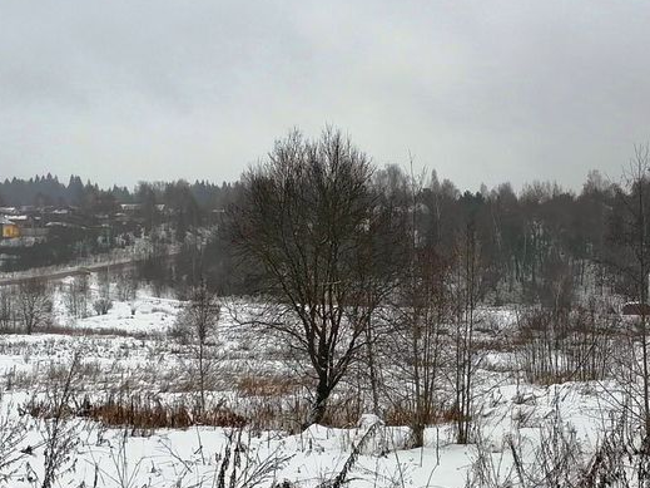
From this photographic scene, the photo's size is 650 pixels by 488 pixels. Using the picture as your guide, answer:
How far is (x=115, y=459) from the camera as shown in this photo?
9.21 metres

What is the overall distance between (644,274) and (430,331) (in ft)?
14.2

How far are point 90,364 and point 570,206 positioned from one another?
1628 inches

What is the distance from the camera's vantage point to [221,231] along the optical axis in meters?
22.2

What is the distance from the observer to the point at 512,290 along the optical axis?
30526mm

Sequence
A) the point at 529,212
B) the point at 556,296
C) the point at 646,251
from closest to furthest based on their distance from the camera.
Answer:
the point at 646,251 < the point at 556,296 < the point at 529,212

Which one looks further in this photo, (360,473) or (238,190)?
(238,190)

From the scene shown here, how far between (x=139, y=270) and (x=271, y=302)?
199 ft

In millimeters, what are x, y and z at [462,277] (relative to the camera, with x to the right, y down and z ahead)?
(2654, 649, 13165)

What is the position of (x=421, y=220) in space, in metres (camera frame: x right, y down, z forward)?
(2.33, -0.54, 16.45)

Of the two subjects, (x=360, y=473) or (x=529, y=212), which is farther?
(x=529, y=212)

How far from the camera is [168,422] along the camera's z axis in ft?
44.2

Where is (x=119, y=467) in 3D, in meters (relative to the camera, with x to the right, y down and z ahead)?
(-2.19, 2.44, 7.97)

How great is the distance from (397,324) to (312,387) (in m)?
4.02

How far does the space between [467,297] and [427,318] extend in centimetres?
95

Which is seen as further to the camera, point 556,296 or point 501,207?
point 501,207

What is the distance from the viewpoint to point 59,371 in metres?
22.5

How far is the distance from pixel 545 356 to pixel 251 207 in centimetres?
1174

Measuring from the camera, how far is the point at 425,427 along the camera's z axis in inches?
510

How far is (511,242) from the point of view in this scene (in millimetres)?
48519

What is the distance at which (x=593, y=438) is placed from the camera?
10.6 meters

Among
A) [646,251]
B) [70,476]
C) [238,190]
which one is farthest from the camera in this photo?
[238,190]

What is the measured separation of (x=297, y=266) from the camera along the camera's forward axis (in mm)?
17028
